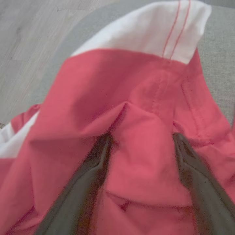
> What depth would a depth sensor at the camera report for pixel [211, 44]? Report lengths in inches. Just the number.
5.0
> So how far away from us is pixel [34, 25] in this picture? Report lengths in inches. Just the number.
29.4
> Depth to pixel [10, 66], please. Report lengths in inches. Just the number.
27.0
> Between pixel [32, 45] and pixel [7, 35], what's the distance? Report lengths in inches. Just the number.
5.9
